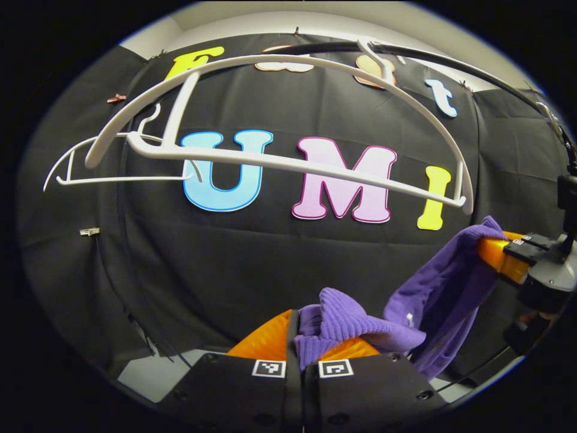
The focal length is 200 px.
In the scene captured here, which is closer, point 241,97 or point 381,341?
point 381,341

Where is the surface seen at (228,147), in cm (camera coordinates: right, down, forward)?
(-20.2, -26.2, 58.2)

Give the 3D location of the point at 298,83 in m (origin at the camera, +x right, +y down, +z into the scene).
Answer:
(0.026, -0.562, 0.557)

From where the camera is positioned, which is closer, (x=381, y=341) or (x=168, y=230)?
(x=381, y=341)

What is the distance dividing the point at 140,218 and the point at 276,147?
1.989 feet

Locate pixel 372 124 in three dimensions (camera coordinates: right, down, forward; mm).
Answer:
(295, -376, 568)

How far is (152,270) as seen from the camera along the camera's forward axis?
0.624 metres

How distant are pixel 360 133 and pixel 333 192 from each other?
26.4 centimetres

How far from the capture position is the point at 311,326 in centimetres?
9.7

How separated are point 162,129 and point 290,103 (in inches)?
19.96

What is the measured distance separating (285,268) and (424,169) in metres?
0.660

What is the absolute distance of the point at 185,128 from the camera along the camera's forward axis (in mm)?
573

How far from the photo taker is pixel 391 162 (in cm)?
57.4

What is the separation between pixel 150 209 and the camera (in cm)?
59.7

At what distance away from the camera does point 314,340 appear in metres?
0.081

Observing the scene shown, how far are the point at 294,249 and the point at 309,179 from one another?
254mm

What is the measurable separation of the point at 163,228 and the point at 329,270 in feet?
2.042

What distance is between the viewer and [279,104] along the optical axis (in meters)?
0.567

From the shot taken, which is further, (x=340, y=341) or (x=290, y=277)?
(x=290, y=277)

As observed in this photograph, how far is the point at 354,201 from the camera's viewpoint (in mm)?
586

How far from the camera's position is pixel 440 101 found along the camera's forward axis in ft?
1.753
